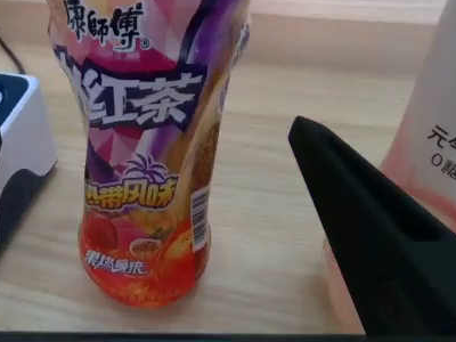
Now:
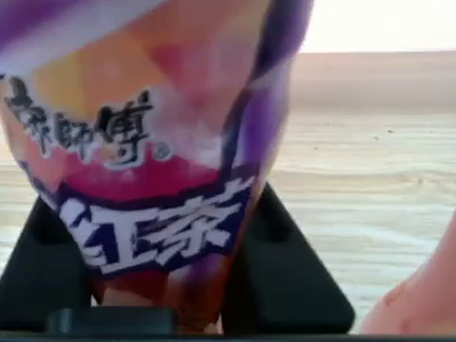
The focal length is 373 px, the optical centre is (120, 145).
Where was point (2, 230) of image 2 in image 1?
[67, 138]
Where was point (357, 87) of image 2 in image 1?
[391, 54]
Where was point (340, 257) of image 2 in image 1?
hidden
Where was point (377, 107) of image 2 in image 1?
[406, 73]
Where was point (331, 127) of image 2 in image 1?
[356, 86]
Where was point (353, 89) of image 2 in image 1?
[387, 56]
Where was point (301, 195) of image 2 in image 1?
hidden
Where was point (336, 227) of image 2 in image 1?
hidden
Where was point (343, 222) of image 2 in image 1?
hidden
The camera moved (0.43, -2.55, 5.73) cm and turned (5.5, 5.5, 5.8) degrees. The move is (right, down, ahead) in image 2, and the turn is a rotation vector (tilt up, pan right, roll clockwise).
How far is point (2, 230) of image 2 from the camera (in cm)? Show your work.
Same point in image 1: (67, 138)
Lens distortion: small
Corrected for the turn = (67, 138) rotated by (-5.5, -5.5, -5.8) degrees = (31, 181)
Parallax in y = 181 − 230 = -49 px
Pixels from centre = 181 − 145 = 36 px
Depth = (focal length × move down − pixels from centre × move ahead) ÷ parallax = (373 × (-2.55) − 36 × 5.73) ÷ (-49) = (-951.15 − 206.28) ÷ (-49) = -1157.43 ÷ (-49) = 23.6 cm
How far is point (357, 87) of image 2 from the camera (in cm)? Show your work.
Same point in image 1: (391, 54)
Lens distortion: small
Corrected for the turn = (391, 54) rotated by (-5.5, -5.5, -5.8) degrees = (327, 72)
Parallax in x = 327 − 357 = -30 px
Pixels from centre = 327 − 120 = 207 px
Depth = (focal length × move right − pixels from centre × move ahead) ÷ parallax = (373 × 0.43 − 207 × 5.73) ÷ (-30) = (160.39 − 1186.11) ÷ (-30) = -1025.72 ÷ (-30) = 34.2 cm
